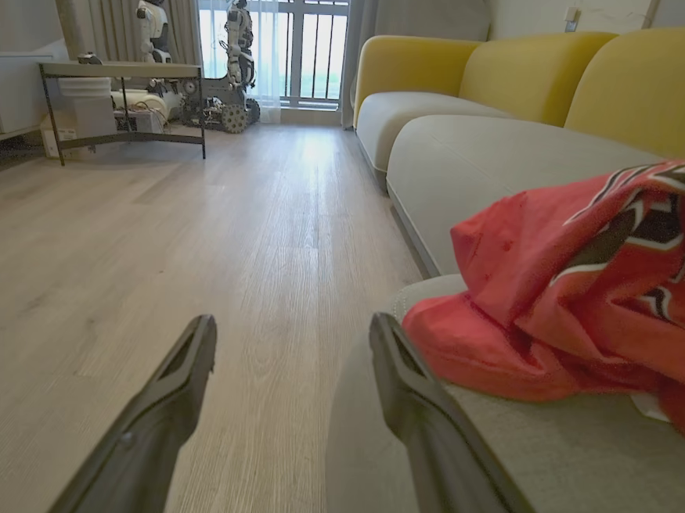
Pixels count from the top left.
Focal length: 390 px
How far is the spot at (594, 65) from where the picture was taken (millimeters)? 1407 millimeters
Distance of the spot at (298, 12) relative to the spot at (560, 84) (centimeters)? 254.1 centimeters
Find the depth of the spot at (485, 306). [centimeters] 24.4 centimeters
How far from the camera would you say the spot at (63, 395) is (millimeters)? 589 millimeters
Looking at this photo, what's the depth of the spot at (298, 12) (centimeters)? 328.6 centimeters
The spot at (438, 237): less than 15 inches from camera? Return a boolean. false
